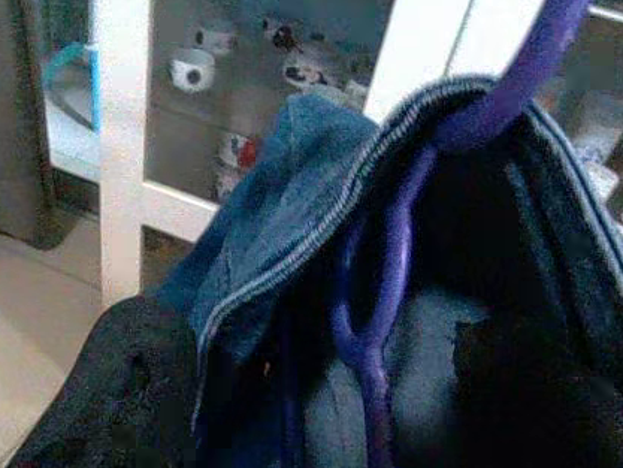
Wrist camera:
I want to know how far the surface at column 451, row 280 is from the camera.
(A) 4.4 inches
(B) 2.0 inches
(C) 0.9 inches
A
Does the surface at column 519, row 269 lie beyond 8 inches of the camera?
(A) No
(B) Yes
A
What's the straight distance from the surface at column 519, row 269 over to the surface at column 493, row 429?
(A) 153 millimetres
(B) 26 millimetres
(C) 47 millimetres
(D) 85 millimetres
B
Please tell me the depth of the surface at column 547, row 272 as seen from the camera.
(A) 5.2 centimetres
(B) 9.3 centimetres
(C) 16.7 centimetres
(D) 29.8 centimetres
B
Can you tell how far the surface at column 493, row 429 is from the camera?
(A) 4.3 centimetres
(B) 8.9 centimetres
B
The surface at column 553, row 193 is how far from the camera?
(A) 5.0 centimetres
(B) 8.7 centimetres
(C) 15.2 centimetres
B
